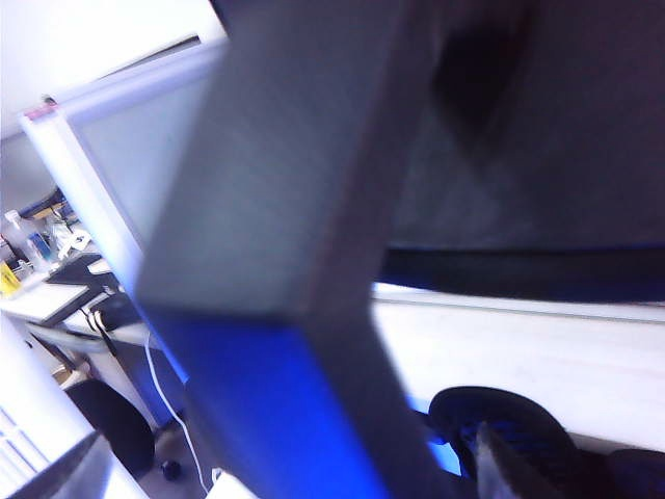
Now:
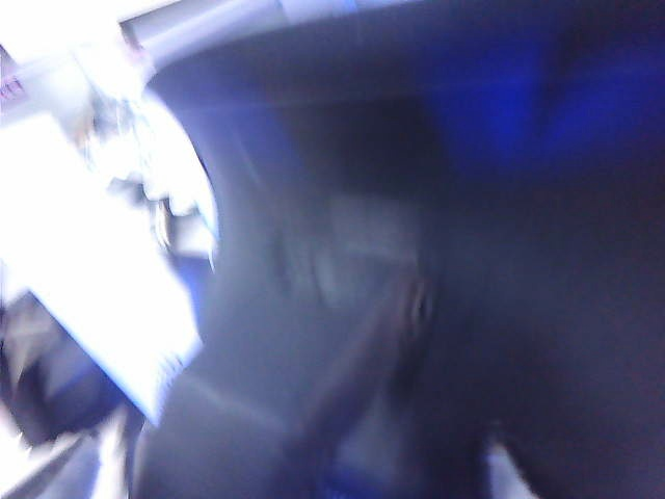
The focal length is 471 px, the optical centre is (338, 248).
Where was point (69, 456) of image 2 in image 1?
on the gripper
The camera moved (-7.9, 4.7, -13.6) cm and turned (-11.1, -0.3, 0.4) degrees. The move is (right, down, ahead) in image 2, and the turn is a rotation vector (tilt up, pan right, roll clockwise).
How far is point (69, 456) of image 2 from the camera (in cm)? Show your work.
Same point in image 1: it moves with the camera, so can't triangulate
Estimated depth ≈ 8.6 cm
